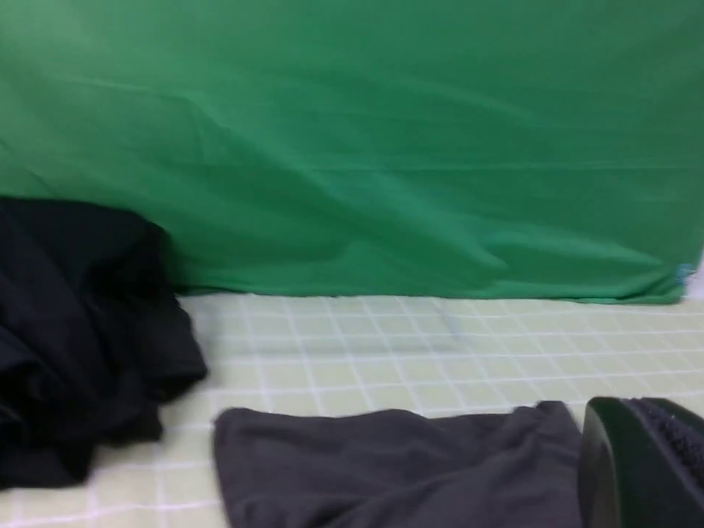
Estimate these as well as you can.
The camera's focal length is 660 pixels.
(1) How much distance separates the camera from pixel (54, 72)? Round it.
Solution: 0.57 meters
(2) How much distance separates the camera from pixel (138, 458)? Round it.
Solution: 0.53 meters
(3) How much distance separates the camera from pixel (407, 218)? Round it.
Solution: 0.74 meters
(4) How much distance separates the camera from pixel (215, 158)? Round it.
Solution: 0.65 meters
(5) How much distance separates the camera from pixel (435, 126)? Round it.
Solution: 0.69 meters
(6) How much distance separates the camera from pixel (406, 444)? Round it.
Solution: 0.58 meters
